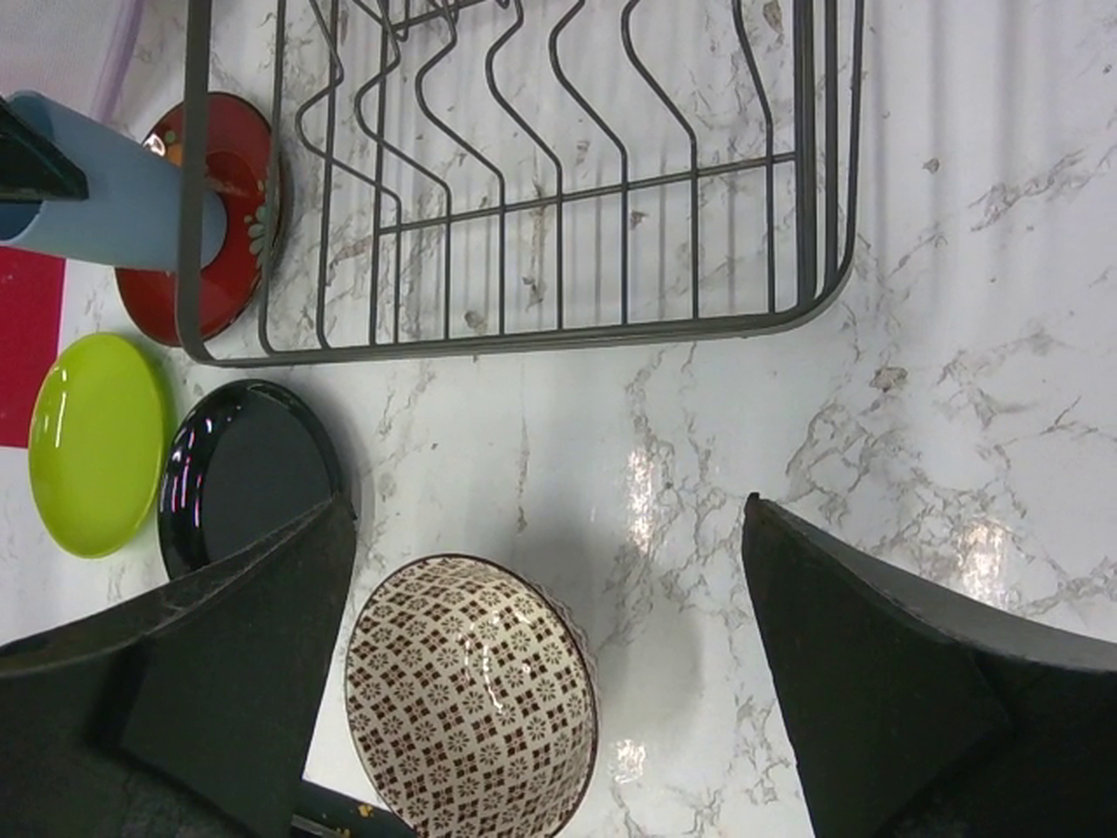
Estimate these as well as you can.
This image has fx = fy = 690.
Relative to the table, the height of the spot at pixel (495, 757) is 7 centimeters.
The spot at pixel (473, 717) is 7 centimeters above the table.
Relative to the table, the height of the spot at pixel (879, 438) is 0 centimeters.
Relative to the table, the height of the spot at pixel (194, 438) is 2 centimeters.
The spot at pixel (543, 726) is 7 centimeters above the table.
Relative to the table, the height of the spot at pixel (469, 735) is 7 centimeters.
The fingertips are 15 centimeters off the table.
